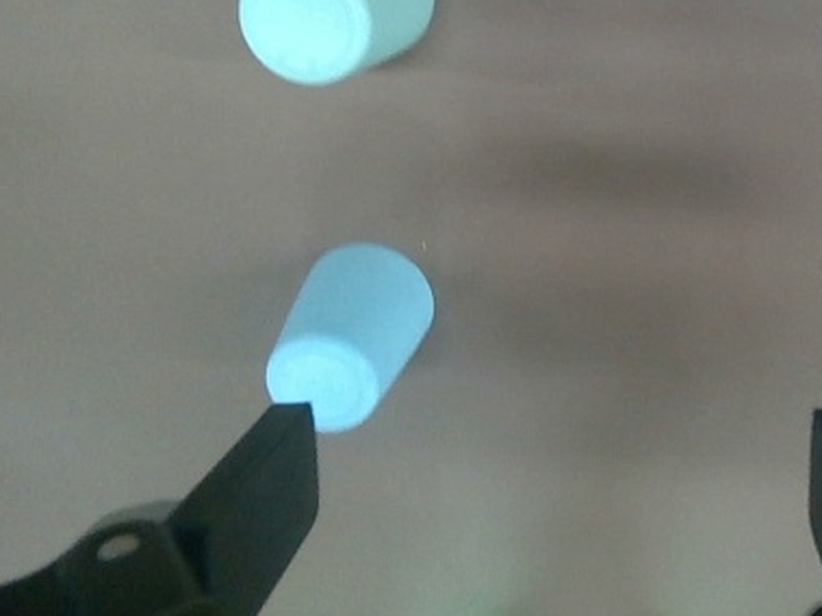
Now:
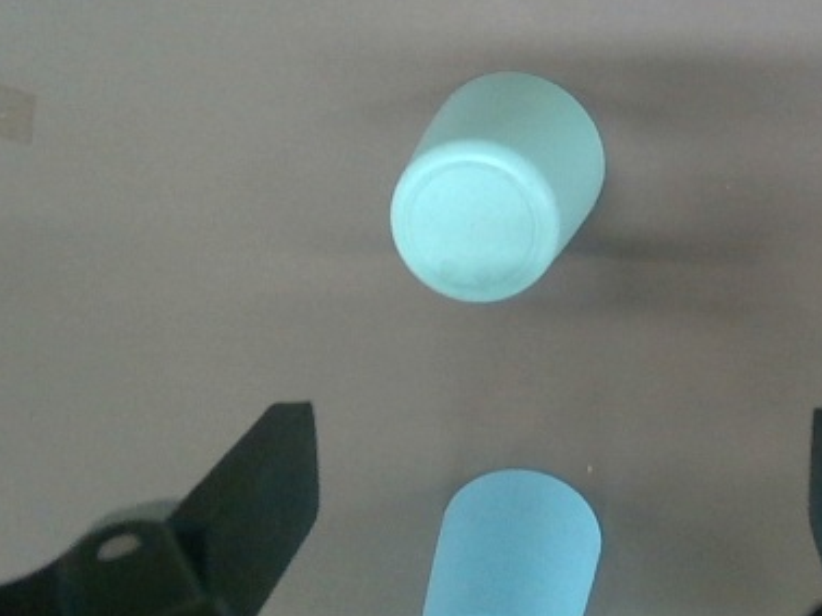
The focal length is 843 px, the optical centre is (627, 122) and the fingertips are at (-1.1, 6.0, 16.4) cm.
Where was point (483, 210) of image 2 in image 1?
[311, 10]
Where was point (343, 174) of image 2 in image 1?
out of view
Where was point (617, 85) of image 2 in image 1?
out of view
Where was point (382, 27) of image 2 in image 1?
out of view
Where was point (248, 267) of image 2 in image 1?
[134, 64]
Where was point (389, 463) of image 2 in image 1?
[258, 234]
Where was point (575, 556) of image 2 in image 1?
[410, 312]
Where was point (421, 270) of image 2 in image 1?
[263, 54]
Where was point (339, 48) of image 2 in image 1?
out of view
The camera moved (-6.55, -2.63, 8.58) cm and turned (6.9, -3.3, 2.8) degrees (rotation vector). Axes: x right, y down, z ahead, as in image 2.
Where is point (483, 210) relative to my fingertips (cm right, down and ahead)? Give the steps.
Same point in image 1: (311, 10)
Lens distortion: small
Corrected for the turn = (311, 10) rotated by (-6.9, 3.3, -2.8) degrees = (365, 127)
Shift in x = 365 - 483 = -118 px
Pixels from centre = 365 - 627 = -262 px
Depth = (focal length * move right - pixels from centre * move ahead) / shift = (843 * (-6.55) - (-262) * 8.58) / (-118) = (-5521.65 - (-2247.96)) / (-118) = -3273.69 / (-118) = 27.7 cm
Right of the camera = (x - centre x) * depth / focal length = (483 - 627) * 27.7 / 843 = -4.7 cm
Down from the camera = (y - centre y) * depth / focal length = (210 - 122) * 27.7 / 843 = 2.9 cm
From the fingertips = (right, down, depth) - fingertips = (-4.7, 2.9, 27.7) - (-1.1, 6.0, 16.4) = (-3.6, -3.1, 11.3) cm
Between the fingers? no
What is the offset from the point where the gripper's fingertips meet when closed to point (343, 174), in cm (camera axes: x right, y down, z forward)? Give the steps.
Same point in image 1: out of view, so can't triangulate
Depth by eye ~ 36.0 cm
Right of the camera = (x - centre x) * depth / focal length = (343 - 627) * 36.0 / 843 = -12.1 cm
Down from the camera = (y - centre y) * depth / focal length = (174 - 122) * 36.0 / 843 = 2.2 cm
From the fingertips = (right, down, depth) - fingertips = (-12.1, 2.2, 36.0) - (-1.1, 6.0, 16.4) = (-11.0, -3.8, 19.6) cm
Between the fingers? no
